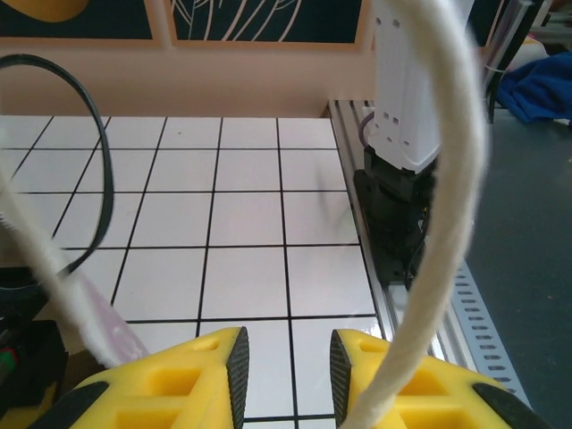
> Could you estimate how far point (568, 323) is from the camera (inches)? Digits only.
15.9
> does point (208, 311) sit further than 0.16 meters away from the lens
Yes.
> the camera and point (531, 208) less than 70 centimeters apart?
Yes.
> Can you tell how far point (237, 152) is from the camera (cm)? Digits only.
58.1
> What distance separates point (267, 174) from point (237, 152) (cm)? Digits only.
7.3
